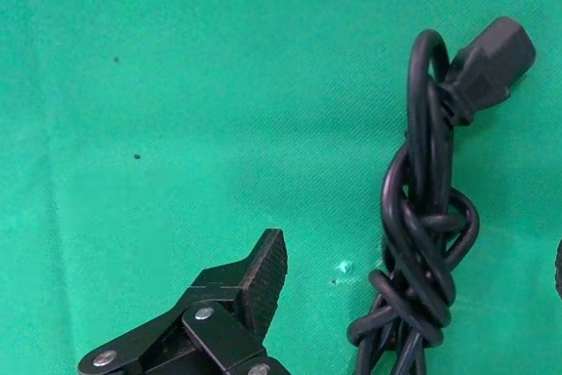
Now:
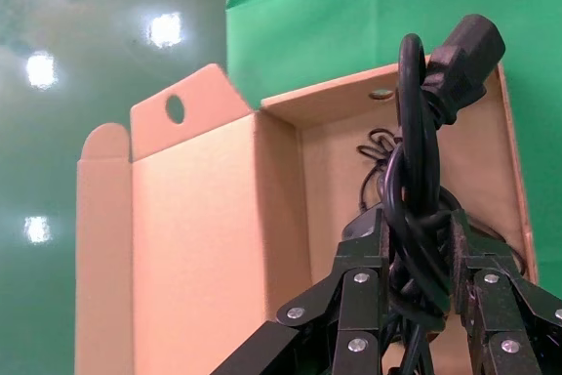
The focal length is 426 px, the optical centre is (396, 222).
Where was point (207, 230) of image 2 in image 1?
out of view
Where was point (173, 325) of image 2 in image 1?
out of view
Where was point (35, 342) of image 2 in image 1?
out of view
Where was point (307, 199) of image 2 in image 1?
out of view
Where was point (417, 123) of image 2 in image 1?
moved
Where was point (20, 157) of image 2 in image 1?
out of view
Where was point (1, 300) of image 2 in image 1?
out of view
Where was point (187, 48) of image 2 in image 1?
out of view
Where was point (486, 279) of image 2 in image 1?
on the gripper
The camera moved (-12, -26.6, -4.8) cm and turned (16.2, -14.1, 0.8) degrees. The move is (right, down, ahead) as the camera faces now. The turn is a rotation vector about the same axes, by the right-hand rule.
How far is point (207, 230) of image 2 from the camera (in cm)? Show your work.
Match in image 1: out of view, so can't triangulate
Estimated depth ~ 34.2 cm
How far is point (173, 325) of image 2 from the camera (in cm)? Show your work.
Match in image 1: out of view, so can't triangulate
Estimated depth ~ 35.5 cm
